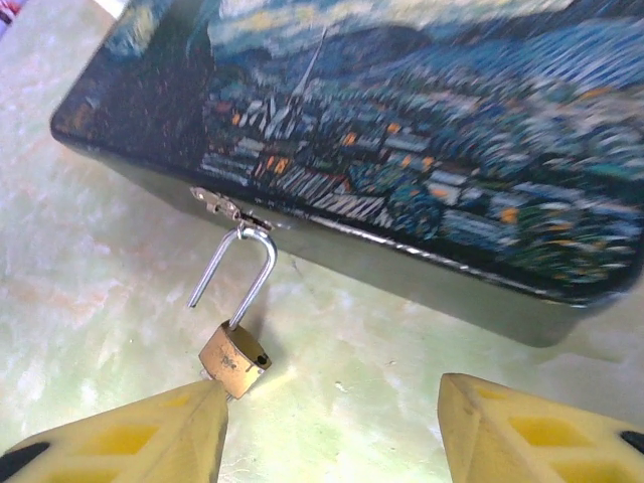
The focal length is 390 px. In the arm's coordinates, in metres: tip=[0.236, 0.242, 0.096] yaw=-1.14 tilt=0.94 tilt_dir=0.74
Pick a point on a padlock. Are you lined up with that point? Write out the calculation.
Padlock: pixel (233, 358)
Where the gripper would land if lowered straight down: (410, 408)
Gap right in the picture ≈ -0.073 m
Gap up in the picture ≈ 0.023 m
Picture right, in the arm's axes = (cos(yaw), sin(yaw)) = (cos(-1.14), sin(-1.14)) = (0.418, -0.909)
Picture up, in the arm's axes = (-sin(yaw), cos(yaw)) = (0.909, 0.418)
Move = gap right × picture right + gap up × picture up = -0.073 × (0.418, -0.909) + 0.023 × (0.909, 0.418) = (-0.010, 0.076) m
Goal = tip + move = (0.236, 0.242) + (-0.010, 0.076) = (0.226, 0.318) m
Length of the move = √((-0.010)² + 0.076²) = 0.077 m
Lined up (within 0.02 m)? 0.077 ≥ 0.02, so no
